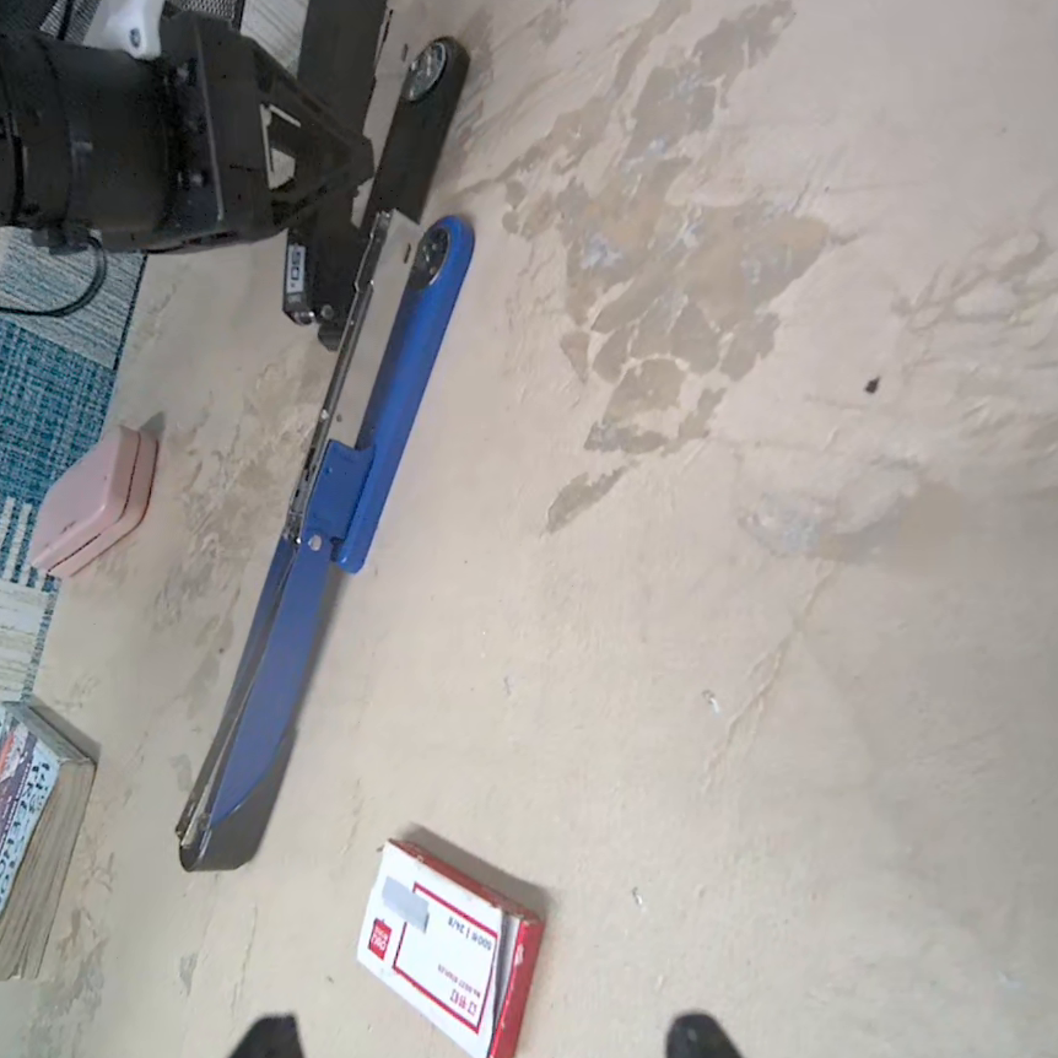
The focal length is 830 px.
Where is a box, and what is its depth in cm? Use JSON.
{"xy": [451, 939], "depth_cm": 25.4}
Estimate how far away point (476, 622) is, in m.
0.297
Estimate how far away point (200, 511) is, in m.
0.513
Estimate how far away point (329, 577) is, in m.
0.381
